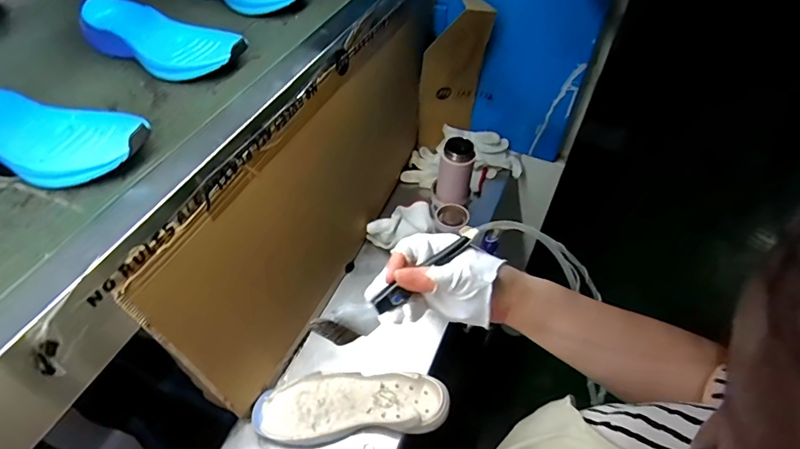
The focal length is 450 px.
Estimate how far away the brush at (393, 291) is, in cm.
38.2
